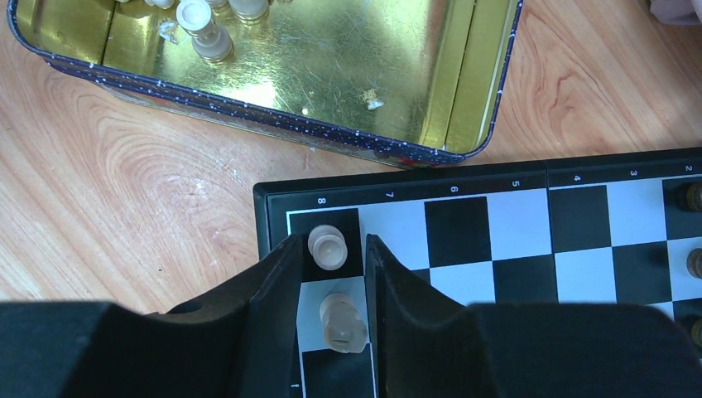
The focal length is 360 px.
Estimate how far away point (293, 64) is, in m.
0.176
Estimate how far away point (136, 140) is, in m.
0.170
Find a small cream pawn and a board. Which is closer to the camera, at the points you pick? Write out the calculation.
Small cream pawn: pixel (325, 242), depth ≈ 15.4 cm
Board: pixel (574, 230), depth ≈ 17.7 cm
Comparison: 15.4 < 17.7
Answer: small cream pawn
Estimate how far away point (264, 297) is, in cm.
8.3
